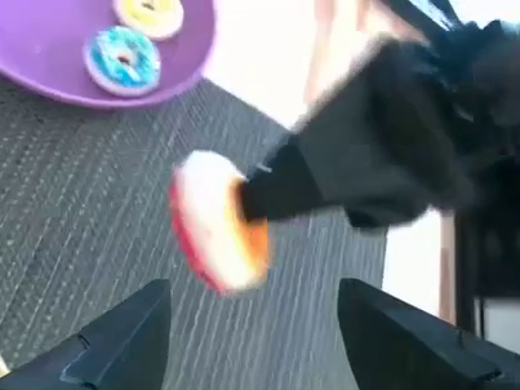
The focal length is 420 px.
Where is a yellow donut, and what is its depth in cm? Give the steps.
Location: (155, 21)
Edge pixels: (119, 20), (182, 20)
Size in pixels = 182 - 119 = 63 px
Actual size ≈ 4.8 cm
Distance from the camera = focal length * actual size / size in pixels = 420 * 4.8 / 63 = 32.0 cm
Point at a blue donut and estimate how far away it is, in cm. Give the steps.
Location: (120, 53)
Edge pixels: (85, 61), (159, 61)
Size in pixels = 159 - 85 = 74 px
Actual size ≈ 4.9 cm
Distance from the camera = focal length * actual size / size in pixels = 420 * 4.9 / 74 = 27.8 cm
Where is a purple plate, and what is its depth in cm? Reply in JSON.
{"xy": [26, 36], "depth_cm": 26.6}
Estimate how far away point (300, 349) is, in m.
0.307
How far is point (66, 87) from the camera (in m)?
0.262
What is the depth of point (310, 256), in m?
0.335
